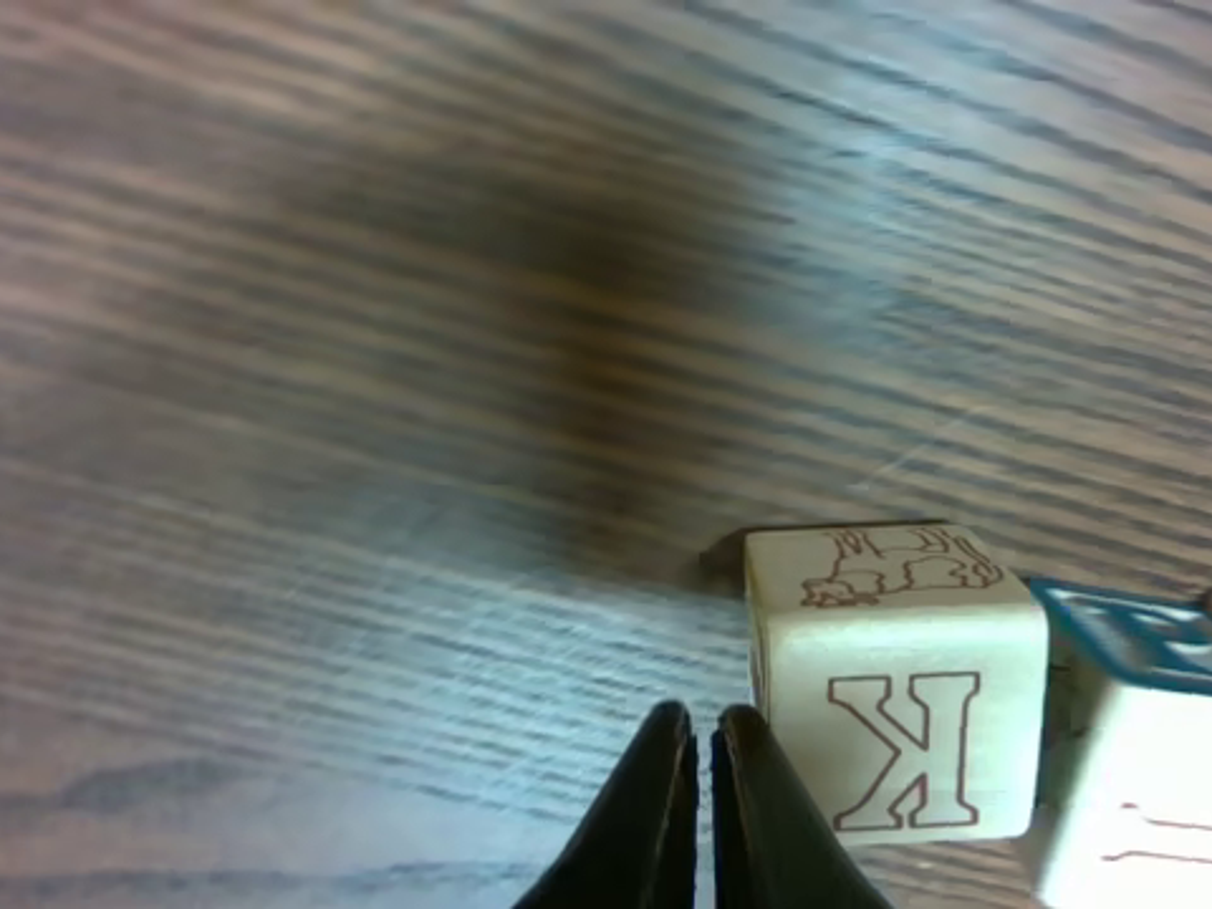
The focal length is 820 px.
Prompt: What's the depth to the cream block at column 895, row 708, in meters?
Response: The camera is 0.091 meters from the cream block at column 895, row 708.

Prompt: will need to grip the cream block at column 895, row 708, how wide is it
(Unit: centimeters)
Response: Around 3.2 centimeters across.

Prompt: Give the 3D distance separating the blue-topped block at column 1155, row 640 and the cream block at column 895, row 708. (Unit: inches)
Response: Around 1.5 inches.

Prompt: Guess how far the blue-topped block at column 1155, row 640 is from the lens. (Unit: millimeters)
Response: Somewhere near 104 millimeters.

